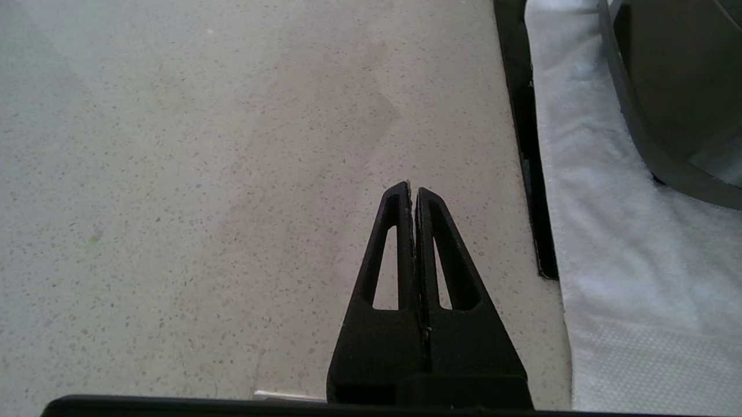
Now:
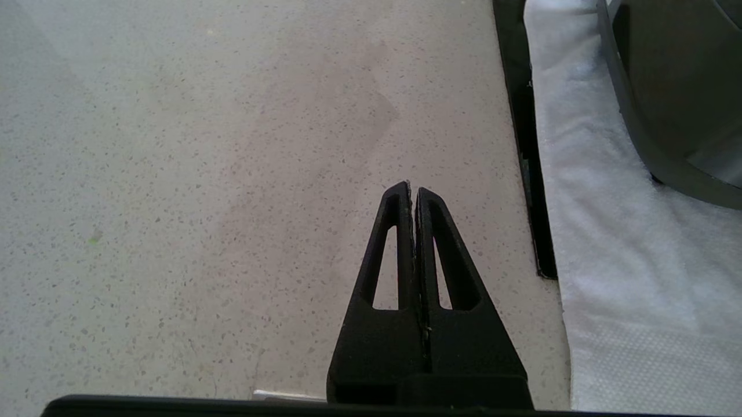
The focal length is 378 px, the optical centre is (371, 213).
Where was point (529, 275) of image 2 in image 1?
[530, 275]
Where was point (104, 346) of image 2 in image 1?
[104, 346]
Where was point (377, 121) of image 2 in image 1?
[378, 121]
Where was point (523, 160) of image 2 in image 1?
[523, 160]
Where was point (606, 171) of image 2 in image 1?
[607, 171]
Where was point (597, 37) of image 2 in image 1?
[598, 37]
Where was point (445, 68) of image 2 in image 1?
[446, 68]
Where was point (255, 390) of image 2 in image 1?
[256, 391]
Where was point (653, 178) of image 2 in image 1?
[654, 179]
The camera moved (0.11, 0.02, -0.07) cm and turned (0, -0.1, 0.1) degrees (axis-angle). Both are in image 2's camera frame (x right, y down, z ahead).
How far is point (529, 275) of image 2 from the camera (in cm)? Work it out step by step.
Same point in image 1: (530, 275)
Lens distortion: small
Without the rotation = (530, 275) rotated by (0, 0.1, -0.1) degrees = (531, 275)
Shift in x = 531 − 529 = 2 px, too small to triangulate
Depth by eye ≈ 31.0 cm
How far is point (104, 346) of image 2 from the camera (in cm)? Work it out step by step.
Same point in image 1: (104, 346)
Lens distortion: small
Without the rotation = (104, 346) rotated by (0, 0.1, -0.1) degrees = (105, 346)
Shift in x = 105 − 104 = 1 px, too small to triangulate
Depth by eye ≈ 27.3 cm
